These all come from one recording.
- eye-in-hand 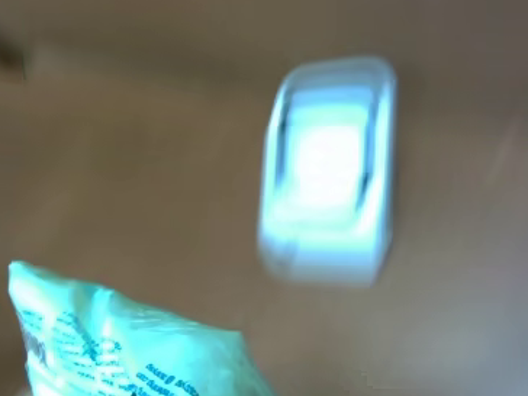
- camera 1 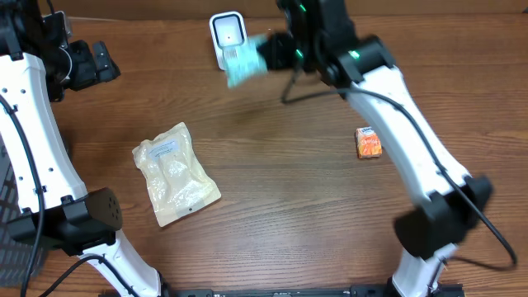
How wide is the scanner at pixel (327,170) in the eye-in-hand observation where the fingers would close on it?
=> 97 millimeters
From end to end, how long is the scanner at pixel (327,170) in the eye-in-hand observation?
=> 195 millimeters
